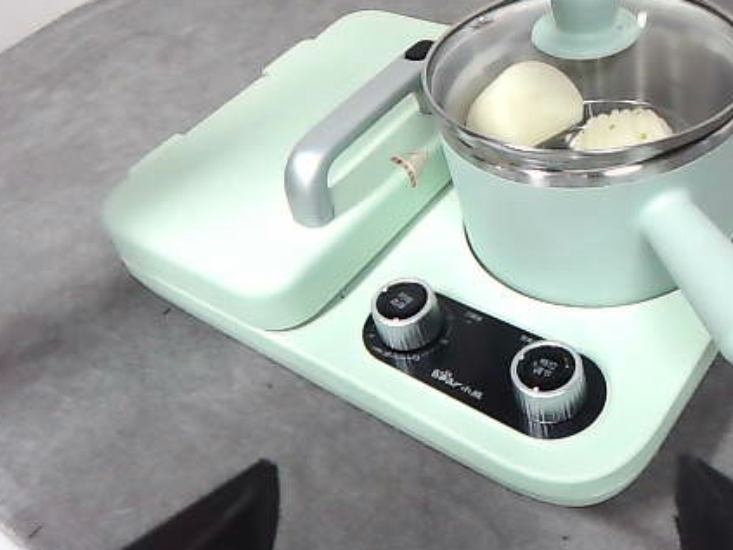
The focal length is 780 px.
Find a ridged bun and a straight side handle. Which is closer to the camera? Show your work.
Ridged bun: pixel (622, 129), depth ≈ 38.6 cm
Straight side handle: pixel (721, 285), depth ≈ 30.6 cm
Compare the depths: 30.6 < 38.6
Answer: straight side handle
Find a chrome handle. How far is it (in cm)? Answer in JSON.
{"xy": [311, 165], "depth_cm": 40.2}
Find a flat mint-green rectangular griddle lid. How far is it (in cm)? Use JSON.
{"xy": [245, 202], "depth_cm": 44.0}
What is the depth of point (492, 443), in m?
0.349
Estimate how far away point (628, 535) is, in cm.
36.7
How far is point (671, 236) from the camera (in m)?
0.334
